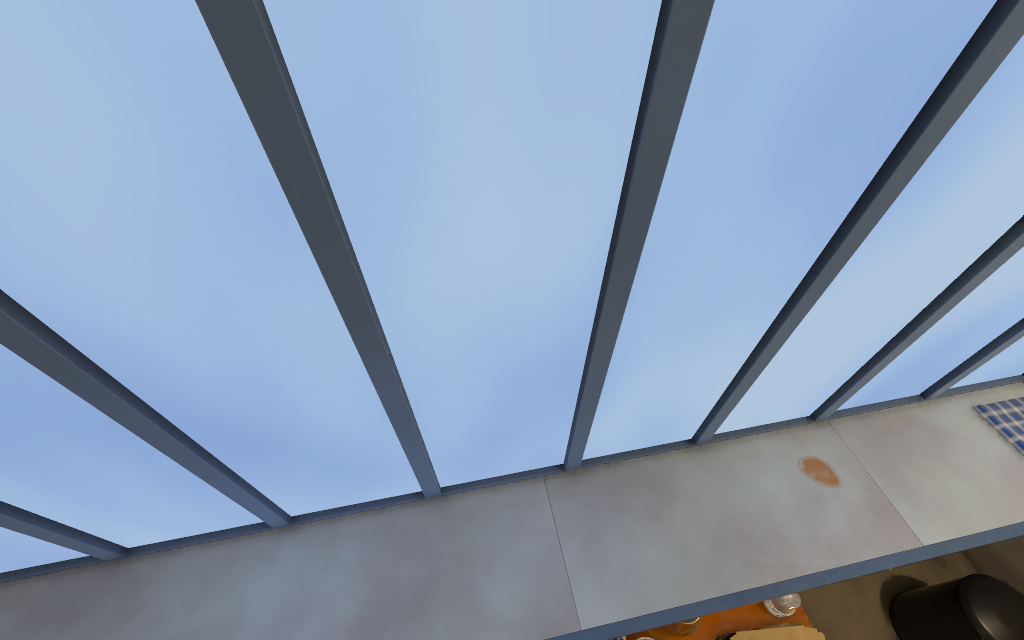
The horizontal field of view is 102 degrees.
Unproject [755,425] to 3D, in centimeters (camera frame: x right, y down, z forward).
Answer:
(60.0, 26.0, 102.5)

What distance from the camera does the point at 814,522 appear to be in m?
0.89

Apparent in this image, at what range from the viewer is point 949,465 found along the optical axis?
966 millimetres

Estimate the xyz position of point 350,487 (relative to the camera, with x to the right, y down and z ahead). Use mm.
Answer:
(-328, 340, 845)

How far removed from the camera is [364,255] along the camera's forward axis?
1.439 ft

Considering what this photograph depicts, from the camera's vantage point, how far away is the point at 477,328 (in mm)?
559

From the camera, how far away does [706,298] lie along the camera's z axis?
60.7 cm

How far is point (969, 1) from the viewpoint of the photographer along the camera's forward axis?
36.4 centimetres

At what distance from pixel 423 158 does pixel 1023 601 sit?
229.1 cm

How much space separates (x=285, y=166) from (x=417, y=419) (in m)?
0.47

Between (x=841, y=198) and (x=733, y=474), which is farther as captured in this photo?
(x=733, y=474)

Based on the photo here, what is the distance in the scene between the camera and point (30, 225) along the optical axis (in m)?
0.35

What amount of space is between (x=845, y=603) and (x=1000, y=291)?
158.1 centimetres

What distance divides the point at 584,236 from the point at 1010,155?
1.777 ft

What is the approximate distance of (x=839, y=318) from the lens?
0.72 m

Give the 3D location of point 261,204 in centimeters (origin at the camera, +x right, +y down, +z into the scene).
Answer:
(-22.7, -10.5, 37.7)

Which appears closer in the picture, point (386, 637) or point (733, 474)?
point (386, 637)

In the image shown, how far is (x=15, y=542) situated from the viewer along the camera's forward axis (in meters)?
0.75

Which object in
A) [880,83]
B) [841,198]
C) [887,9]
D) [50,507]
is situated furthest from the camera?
[50,507]

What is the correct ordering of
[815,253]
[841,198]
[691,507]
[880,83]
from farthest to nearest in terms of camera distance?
[691,507] > [815,253] > [841,198] > [880,83]

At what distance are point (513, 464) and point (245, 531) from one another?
57.9cm

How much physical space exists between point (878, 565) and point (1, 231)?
137.9 centimetres
